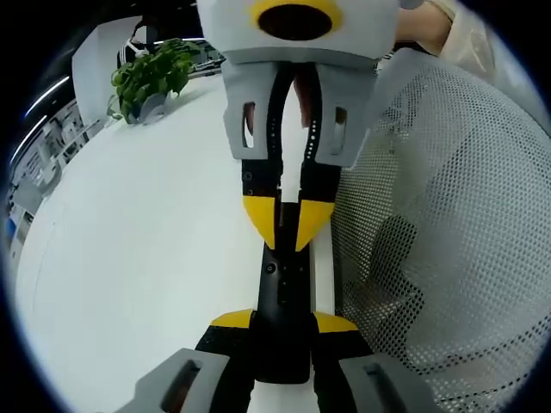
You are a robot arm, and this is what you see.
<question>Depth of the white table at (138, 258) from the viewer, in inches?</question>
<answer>5.6 inches.</answer>
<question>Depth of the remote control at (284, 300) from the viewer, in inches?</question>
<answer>4.9 inches.</answer>
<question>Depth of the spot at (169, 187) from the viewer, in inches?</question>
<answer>8.0 inches.</answer>
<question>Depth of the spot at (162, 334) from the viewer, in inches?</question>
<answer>4.1 inches.</answer>
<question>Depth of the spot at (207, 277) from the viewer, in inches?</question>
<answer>5.5 inches.</answer>
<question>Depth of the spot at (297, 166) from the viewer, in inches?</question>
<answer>9.1 inches.</answer>
